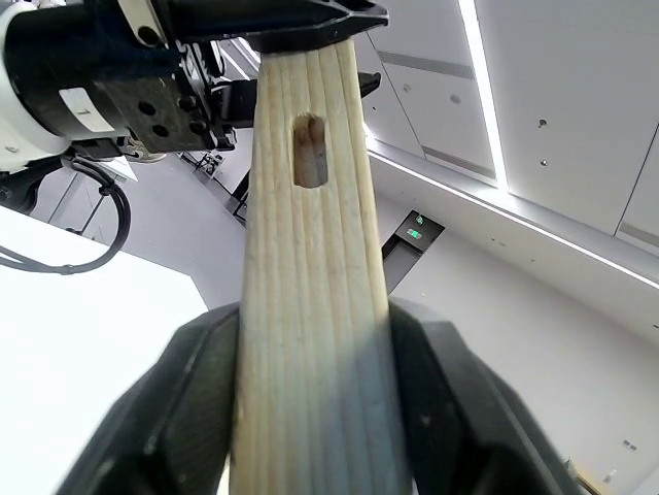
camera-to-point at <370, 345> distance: 7.9cm
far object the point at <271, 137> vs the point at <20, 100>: the point at <20, 100>
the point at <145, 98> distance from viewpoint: 12.9cm
